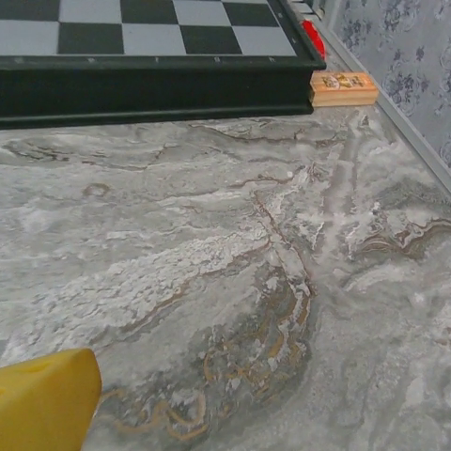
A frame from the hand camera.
- What is the lateral distance, with direction, from the gripper tips to the chessboard seen at (136, 55), in m?
- 0.093 m to the left.
- To line the tool tip up with the chessboard seen at (136, 55), do you move up or down in the image?
- Up, in the camera frame.
- Along the line the hand is pointing, how far ahead of the fingertips does the chessboard seen at (136, 55) lie, in m?
- 0.195 m more.
